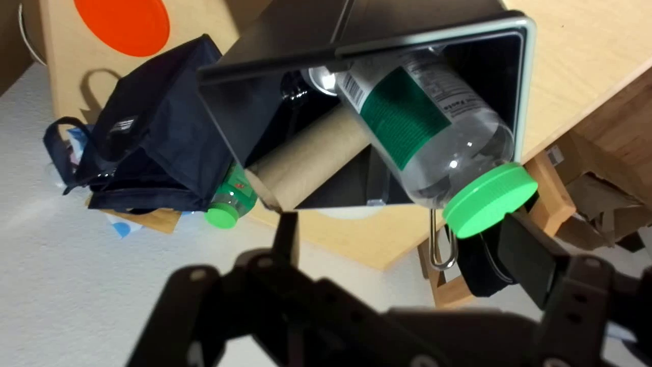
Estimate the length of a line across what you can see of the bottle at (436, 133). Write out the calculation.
True span ≈ 7.6 cm
Endpoints: (389, 167), (483, 101)
Apparent span = √((483 - 389)² + (167 - 101)²) = 115 px
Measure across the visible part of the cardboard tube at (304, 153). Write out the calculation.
True span ≈ 4.7 cm
Endpoints: (294, 137), (324, 182)
Apparent span = √((324 - 294)² + (182 - 137)²) = 54 px
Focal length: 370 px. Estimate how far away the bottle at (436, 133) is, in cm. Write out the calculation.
Depth = focal length × true span / apparent span = 370 × 7.6 / 115 = 24.5 cm
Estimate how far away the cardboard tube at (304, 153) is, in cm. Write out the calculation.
Depth = focal length × true span / apparent span = 370 × 4.7 / 54 = 32.2 cm
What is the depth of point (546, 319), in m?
0.084
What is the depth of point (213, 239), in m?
0.894
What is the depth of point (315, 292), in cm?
9.3
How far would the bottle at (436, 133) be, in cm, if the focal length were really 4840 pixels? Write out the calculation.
Depth = focal length × true span / apparent span = 4840 × 7.6 / 115 = 319.9 cm
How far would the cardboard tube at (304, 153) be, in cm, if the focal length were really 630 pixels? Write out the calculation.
Depth = focal length × true span / apparent span = 630 × 4.7 / 54 = 54.8 cm
